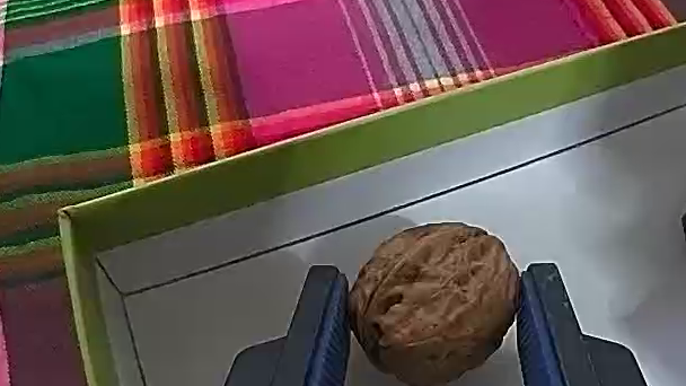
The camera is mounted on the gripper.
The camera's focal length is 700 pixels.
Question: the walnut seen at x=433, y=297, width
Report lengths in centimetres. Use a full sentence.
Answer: The breadth of the walnut seen at x=433, y=297 is about 2.8 cm.

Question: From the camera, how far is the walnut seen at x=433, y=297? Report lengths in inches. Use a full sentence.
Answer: The walnut seen at x=433, y=297 appears at a camera distance of 4.2 in.

